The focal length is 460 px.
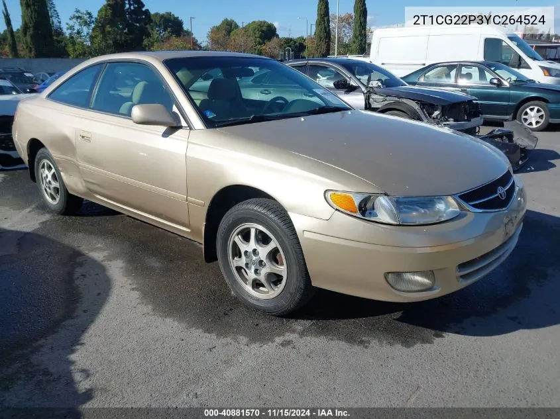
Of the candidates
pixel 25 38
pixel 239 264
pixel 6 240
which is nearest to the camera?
pixel 239 264

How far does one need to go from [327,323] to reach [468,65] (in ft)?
30.1

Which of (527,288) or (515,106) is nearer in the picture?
(527,288)

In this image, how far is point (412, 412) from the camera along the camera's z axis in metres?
2.14

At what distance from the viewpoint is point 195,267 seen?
367cm

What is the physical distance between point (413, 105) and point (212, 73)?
4159 millimetres

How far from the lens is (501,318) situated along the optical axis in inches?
114

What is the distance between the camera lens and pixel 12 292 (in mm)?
3281

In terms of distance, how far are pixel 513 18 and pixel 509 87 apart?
39.1 ft

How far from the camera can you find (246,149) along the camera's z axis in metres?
2.85

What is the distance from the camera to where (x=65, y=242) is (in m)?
4.15

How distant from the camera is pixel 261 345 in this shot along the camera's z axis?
266 centimetres

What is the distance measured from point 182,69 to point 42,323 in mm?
2037

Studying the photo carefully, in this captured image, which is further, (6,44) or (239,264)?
(6,44)

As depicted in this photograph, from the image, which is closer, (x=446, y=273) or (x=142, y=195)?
(x=446, y=273)

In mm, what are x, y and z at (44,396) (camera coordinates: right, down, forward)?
(-1146, 907, 2252)

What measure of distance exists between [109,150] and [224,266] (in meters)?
1.45

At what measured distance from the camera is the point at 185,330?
280 centimetres

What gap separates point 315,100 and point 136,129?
1486 mm

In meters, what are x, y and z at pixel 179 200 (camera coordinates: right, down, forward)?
(-0.70, -0.06, 3.22)

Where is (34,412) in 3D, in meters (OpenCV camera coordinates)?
(-1.14, 0.94, 2.15)

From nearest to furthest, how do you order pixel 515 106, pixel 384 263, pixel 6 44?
pixel 384 263 → pixel 515 106 → pixel 6 44

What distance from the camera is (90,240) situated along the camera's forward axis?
4203mm
